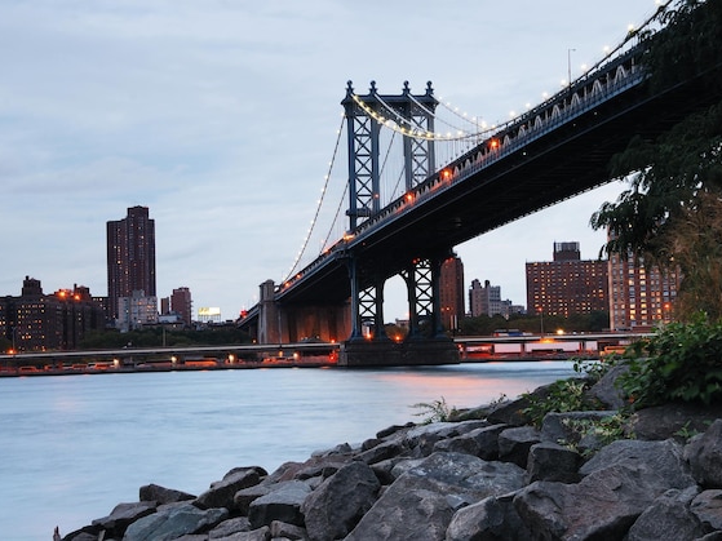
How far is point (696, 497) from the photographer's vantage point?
6307mm

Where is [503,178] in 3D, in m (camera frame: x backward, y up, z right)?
(-52.47, 4.41, 6.83)

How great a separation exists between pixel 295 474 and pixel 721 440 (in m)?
5.40

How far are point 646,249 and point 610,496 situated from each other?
18466 millimetres

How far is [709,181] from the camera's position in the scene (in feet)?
70.0

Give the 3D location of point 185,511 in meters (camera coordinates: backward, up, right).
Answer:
(-9.92, -2.20, -1.60)

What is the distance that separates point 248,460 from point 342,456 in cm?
973

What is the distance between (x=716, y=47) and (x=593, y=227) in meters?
5.36

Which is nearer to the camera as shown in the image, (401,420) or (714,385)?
(714,385)

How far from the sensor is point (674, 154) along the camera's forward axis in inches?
997

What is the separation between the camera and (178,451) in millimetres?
24432

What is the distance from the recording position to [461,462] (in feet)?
26.7

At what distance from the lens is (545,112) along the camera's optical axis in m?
46.4

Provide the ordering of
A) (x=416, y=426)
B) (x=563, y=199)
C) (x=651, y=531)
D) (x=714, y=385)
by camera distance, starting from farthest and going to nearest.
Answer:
(x=563, y=199), (x=416, y=426), (x=714, y=385), (x=651, y=531)

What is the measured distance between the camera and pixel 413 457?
9456mm

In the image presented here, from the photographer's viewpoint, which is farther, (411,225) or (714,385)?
(411,225)

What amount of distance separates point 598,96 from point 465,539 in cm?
3536

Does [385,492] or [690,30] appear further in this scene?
[690,30]

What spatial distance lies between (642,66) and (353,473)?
27765 mm

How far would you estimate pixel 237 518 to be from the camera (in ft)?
31.6

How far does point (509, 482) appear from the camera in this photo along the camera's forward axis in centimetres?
790

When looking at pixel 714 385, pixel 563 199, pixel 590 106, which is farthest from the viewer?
pixel 563 199

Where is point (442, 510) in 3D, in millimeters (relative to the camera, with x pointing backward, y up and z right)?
(-7194, -1585, 537)
